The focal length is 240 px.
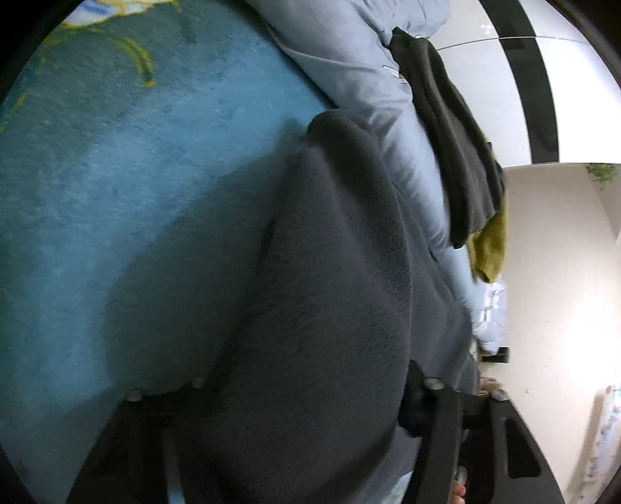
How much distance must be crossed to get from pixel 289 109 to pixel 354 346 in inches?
6.51

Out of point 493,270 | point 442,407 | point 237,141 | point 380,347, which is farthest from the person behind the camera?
point 493,270

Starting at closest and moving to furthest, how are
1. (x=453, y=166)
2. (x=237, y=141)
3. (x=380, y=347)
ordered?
(x=380, y=347)
(x=237, y=141)
(x=453, y=166)

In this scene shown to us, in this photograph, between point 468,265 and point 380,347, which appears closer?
point 380,347

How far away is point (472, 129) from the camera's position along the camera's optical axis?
0.261m

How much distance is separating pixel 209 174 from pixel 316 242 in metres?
0.069

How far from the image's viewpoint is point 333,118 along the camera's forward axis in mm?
125

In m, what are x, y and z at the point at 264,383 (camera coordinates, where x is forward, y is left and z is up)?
(0.065, 0.015, -0.034)

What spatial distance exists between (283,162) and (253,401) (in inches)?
5.33

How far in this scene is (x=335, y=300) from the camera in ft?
0.269

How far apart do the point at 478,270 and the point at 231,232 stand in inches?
19.23

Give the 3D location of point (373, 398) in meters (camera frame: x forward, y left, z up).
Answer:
(0.072, -0.021, -0.044)

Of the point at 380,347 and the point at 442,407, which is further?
the point at 380,347

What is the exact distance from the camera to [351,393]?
0.070m

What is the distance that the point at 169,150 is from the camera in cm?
9.1

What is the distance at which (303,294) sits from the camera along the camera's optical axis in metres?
0.080

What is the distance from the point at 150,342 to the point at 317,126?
14.8 centimetres

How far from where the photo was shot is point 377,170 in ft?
0.370

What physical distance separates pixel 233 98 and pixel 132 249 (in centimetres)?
10.9

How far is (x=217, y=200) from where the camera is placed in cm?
11.1

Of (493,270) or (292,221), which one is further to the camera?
(493,270)

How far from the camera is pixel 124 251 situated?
7.8 centimetres

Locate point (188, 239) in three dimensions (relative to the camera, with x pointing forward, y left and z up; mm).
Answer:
(99, 58, 14)
